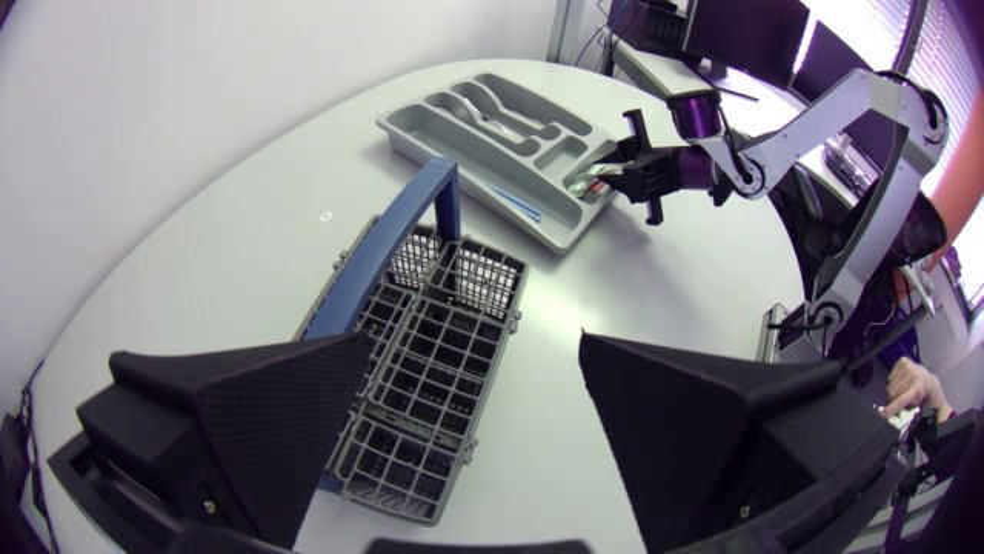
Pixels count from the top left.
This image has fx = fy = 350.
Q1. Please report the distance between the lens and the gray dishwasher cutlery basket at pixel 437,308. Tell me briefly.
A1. The camera is 26.1 centimetres from the gray dishwasher cutlery basket at pixel 437,308.

